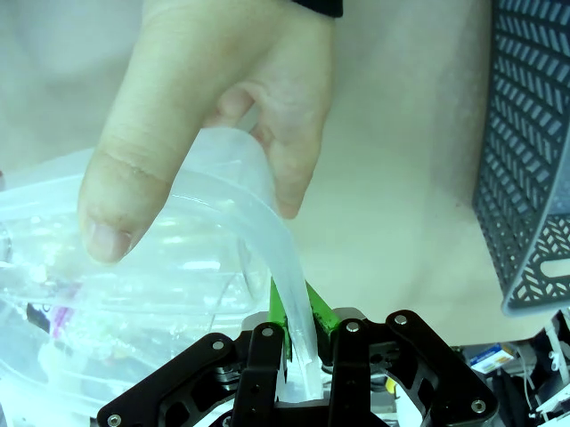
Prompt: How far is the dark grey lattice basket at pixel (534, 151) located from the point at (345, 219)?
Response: 7.8 inches

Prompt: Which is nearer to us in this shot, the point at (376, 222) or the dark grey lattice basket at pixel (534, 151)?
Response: the dark grey lattice basket at pixel (534, 151)

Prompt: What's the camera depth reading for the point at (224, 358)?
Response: 4.0 inches

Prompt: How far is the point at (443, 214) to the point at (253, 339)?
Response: 10.7 inches

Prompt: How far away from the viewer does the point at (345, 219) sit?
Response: 12.8 inches

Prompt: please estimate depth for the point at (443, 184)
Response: 11.3 inches

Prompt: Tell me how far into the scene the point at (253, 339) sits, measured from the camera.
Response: 4.2 inches

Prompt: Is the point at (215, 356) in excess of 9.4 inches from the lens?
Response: no

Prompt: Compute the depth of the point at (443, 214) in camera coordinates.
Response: 12.2 inches

